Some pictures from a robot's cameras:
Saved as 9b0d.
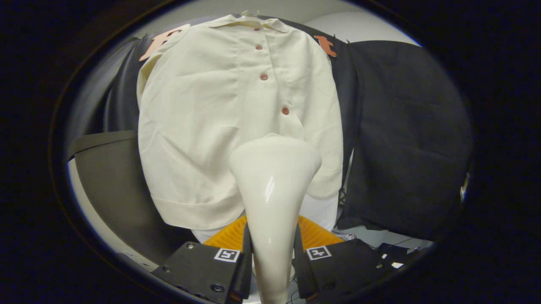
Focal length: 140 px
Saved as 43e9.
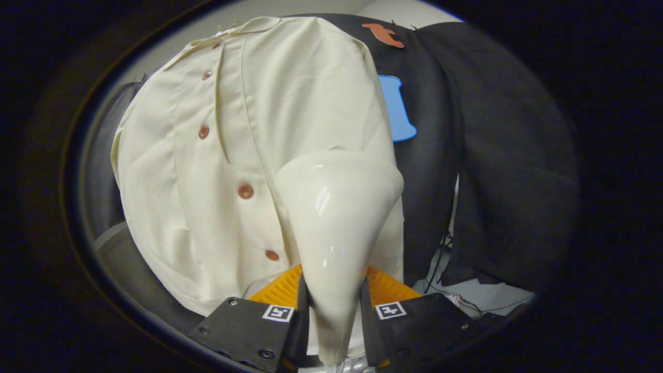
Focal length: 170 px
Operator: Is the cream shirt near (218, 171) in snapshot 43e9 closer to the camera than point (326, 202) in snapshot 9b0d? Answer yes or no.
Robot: Yes.
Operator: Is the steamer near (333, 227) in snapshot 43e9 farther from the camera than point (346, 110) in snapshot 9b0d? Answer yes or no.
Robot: No.
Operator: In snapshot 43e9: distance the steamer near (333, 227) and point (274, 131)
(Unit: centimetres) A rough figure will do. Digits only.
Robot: 12
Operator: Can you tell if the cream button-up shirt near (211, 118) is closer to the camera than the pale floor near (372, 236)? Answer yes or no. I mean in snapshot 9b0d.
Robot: Yes.
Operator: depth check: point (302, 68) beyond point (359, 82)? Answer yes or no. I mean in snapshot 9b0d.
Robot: No.
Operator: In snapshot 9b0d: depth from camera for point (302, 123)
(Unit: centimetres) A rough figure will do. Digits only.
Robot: 26
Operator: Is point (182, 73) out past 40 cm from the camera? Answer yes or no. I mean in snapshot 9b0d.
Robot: No.
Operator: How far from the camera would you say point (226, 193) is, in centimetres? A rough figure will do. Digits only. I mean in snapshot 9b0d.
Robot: 21
